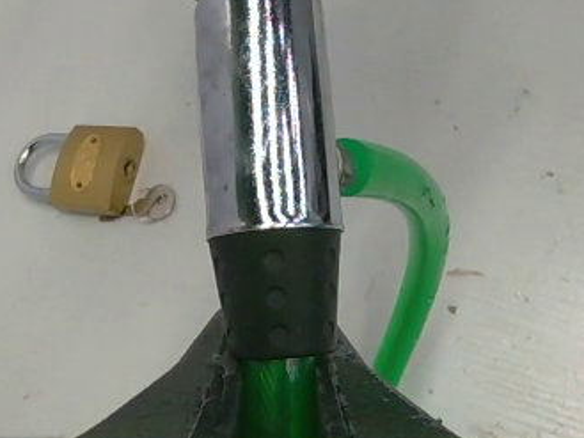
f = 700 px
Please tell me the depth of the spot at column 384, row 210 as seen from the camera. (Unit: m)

About 0.319 meters.

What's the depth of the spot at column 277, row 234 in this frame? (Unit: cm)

About 10.3 centimeters.

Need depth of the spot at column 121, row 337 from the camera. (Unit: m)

About 0.334 meters.

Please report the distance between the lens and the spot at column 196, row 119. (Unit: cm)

About 37.1 centimeters.

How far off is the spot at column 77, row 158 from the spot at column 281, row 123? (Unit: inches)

About 11.1 inches.

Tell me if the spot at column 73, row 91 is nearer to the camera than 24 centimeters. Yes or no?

No.

